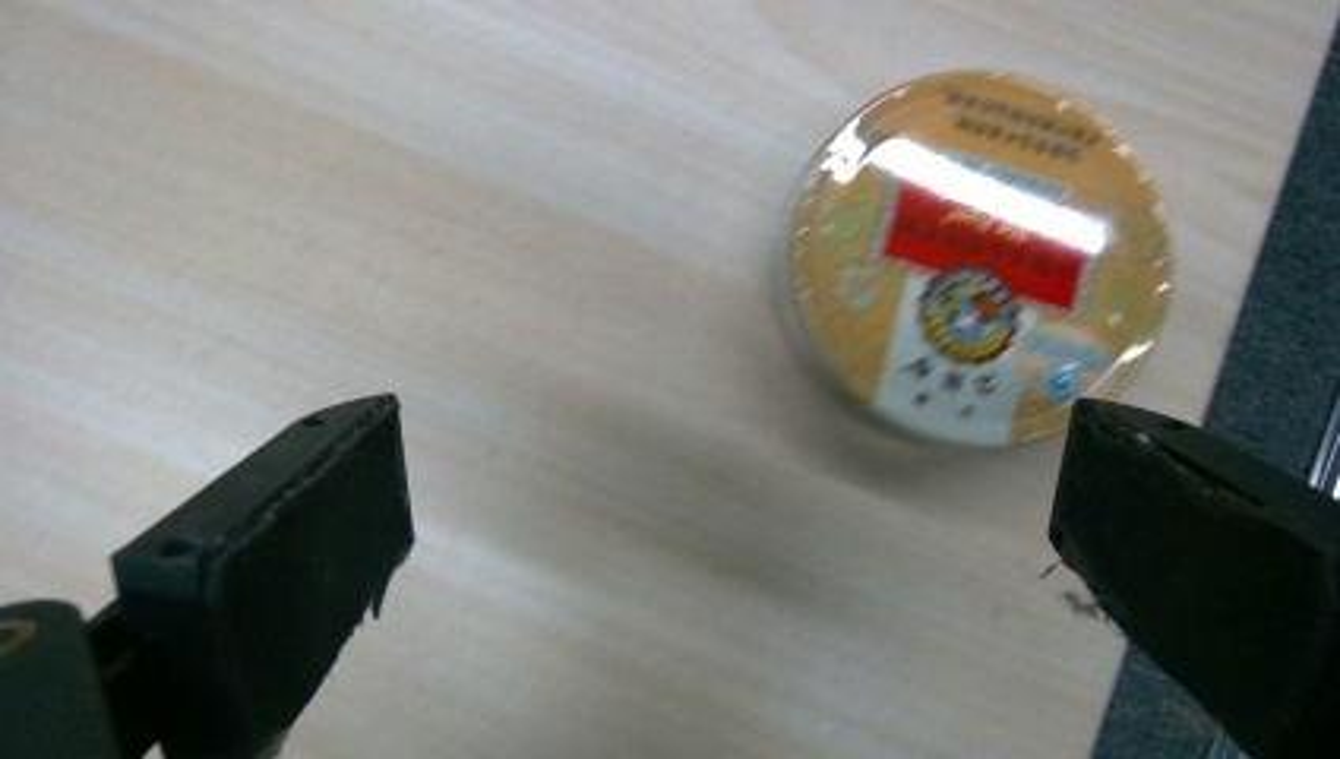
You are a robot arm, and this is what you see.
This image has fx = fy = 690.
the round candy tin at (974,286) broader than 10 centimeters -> no
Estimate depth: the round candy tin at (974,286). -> about 0.121 meters
